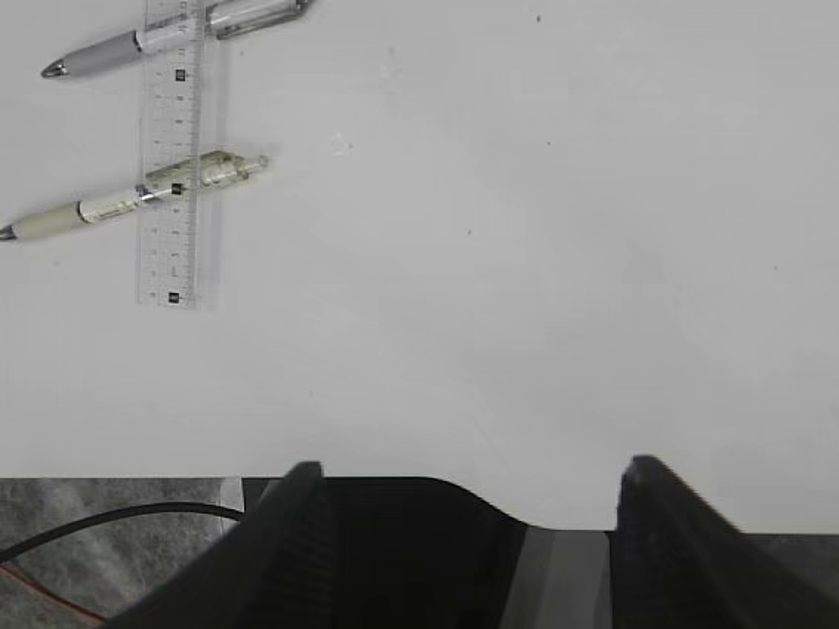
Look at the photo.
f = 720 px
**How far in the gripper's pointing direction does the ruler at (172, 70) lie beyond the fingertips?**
around 249 millimeters

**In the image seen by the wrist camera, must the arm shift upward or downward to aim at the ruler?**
up

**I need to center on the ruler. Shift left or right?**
left

